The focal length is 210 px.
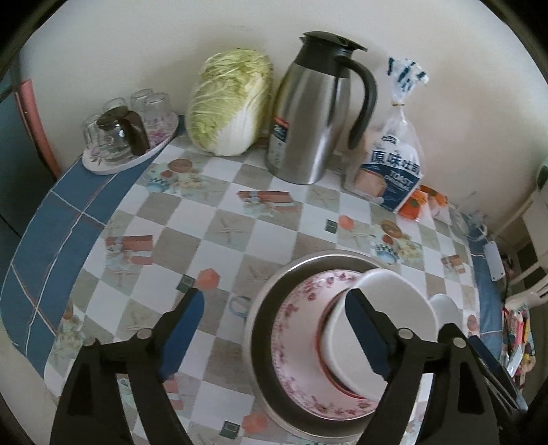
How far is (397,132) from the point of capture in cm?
28.3

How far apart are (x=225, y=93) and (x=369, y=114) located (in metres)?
0.213

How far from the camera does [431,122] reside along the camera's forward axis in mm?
328

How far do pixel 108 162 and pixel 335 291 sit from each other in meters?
0.519

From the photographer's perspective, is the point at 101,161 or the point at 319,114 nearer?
the point at 319,114

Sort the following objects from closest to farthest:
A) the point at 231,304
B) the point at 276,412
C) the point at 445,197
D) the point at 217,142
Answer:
the point at 276,412
the point at 231,304
the point at 217,142
the point at 445,197

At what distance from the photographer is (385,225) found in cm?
37.0

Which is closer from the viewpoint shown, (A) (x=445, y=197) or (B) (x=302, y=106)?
(B) (x=302, y=106)

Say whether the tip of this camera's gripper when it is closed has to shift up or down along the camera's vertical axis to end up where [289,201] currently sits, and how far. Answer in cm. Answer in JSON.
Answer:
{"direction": "up", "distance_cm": 9.3}

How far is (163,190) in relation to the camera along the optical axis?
1.100ft

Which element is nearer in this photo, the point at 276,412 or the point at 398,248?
the point at 276,412

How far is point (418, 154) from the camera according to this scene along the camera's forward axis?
0.286 m

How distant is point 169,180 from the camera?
1.145ft

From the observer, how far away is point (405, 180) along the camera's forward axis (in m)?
0.315

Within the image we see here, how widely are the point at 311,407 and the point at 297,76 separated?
41.2 centimetres

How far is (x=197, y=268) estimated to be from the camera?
0.902 ft

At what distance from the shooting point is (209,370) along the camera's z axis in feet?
0.683

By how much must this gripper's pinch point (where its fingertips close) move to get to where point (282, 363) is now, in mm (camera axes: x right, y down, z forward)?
(9, 94, 51)

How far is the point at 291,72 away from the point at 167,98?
0.319m

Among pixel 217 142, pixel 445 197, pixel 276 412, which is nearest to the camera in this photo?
pixel 276 412

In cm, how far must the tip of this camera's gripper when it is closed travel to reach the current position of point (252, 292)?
14.9

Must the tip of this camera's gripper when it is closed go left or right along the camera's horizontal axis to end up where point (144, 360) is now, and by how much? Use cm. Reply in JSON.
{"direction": "left", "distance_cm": 4.5}

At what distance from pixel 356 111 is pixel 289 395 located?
0.508 metres

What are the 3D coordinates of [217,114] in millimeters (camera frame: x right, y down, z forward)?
(-90, -196, 291)

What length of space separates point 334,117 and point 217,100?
0.613 feet

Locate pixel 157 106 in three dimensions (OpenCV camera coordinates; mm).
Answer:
(-270, -299, 367)

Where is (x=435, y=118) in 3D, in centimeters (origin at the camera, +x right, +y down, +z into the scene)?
(37.2, -26.6, 31.6)
